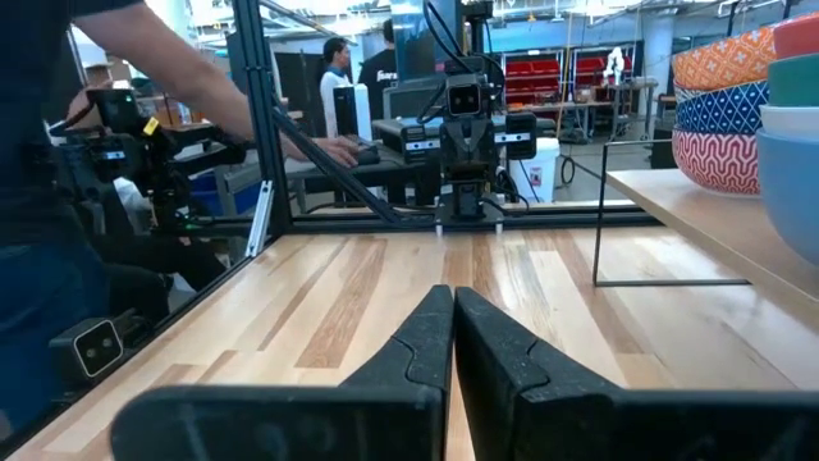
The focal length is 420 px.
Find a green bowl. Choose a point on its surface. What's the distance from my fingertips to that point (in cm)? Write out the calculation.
Where the fingertips would meet: pixel (454, 304), depth ≈ 10.9 cm
Green bowl: pixel (795, 71), depth ≈ 18.1 cm
Forward = object depth − fingertip depth = 18.1 − 10.9 = 7.2 cm
Right of the fingertips ≈ 15.7 cm
Down from the fingertips ≈ -9.0 cm
Straight-line distance = √(forward² + right² + down²) = √(7.2² + 15.7² + (-9.0)²) = 19.5 cm
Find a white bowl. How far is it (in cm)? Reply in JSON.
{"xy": [788, 122], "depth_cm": 18.5}
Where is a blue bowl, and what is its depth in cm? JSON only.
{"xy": [788, 154], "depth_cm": 18.7}
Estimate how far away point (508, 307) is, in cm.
49.7
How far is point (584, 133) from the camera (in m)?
4.12
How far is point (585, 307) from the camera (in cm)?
48.6
